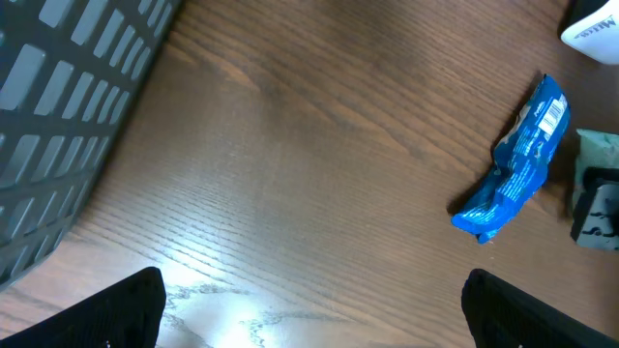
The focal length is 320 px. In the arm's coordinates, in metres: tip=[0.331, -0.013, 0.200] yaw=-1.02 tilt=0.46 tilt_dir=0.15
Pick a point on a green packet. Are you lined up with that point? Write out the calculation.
Green packet: pixel (598, 156)
Where the gripper would land: (268, 203)
Offset right in the picture ≈ 0.351 m
Offset up in the picture ≈ 0.051 m
Picture right, in the arm's axes = (cos(yaw), sin(yaw)) = (cos(-1.02), sin(-1.02)) = (0.523, -0.852)
Picture up, in the arm's axes = (-sin(yaw), cos(yaw)) = (0.852, 0.523)
Move = offset right × picture right + offset up × picture up = 0.351 × (0.523, -0.852) + 0.051 × (0.852, 0.523) = (0.227, -0.272) m
Target = tip + move = (0.331, -0.013) + (0.227, -0.272) = (0.558, -0.285) m
Length of the move = √(0.227² + (-0.272)²) = 0.354 m
Lined up (within 0.02 m)? 0.354 ≥ 0.02, so no
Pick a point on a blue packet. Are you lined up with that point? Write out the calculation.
Blue packet: pixel (525, 149)
Where the gripper would land: (268, 203)
Offset right in the picture ≈ 0.243 m
Offset up in the picture ≈ 0.054 m
Picture right, in the arm's axes = (cos(yaw), sin(yaw)) = (cos(-1.02), sin(-1.02)) = (0.523, -0.852)
Picture up, in the arm's axes = (-sin(yaw), cos(yaw)) = (0.852, 0.523)
Move = offset right × picture right + offset up × picture up = 0.243 × (0.523, -0.852) + 0.054 × (0.852, 0.523) = (0.173, -0.179) m
Target = tip + move = (0.331, -0.013) + (0.173, -0.179) = (0.504, -0.192) m
Length of the move = √(0.173² + (-0.179)²) = 0.249 m
Lined up (within 0.02 m)? 0.249 ≥ 0.02, so no
